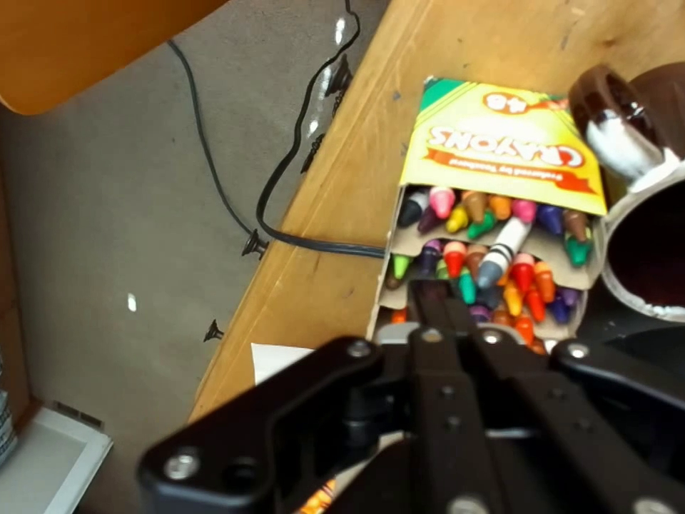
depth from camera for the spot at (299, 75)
About 111.7 cm.

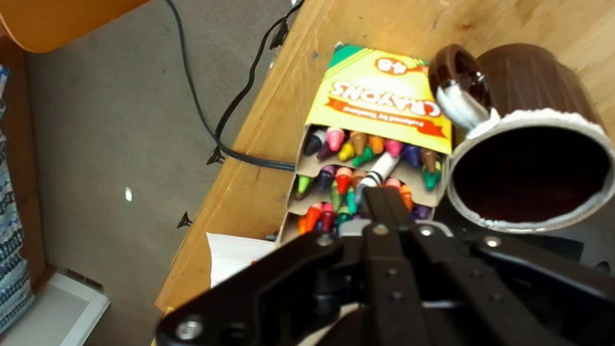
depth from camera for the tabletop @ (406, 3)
About 23.3 cm.

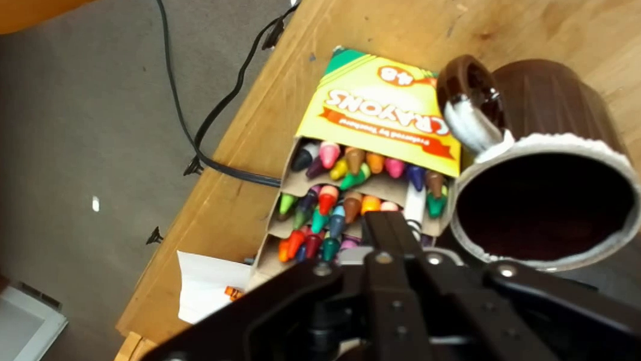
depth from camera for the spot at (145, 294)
About 53.5 cm.

